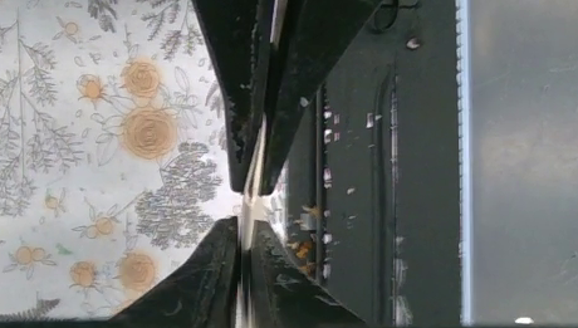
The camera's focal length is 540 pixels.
<question>For this image, determine the depth of pixel (44, 241). Answer in cm. Leave out the unit.</question>
<answer>38.6</answer>
<question>Checking: how far is pixel (461, 303) from my camera right now (cm)? Leave out the unit.</question>
<answer>46.5</answer>
<question>Please report the distance between the lens and pixel (395, 260). Answer in cm. Leave out the unit.</question>
<answer>45.1</answer>
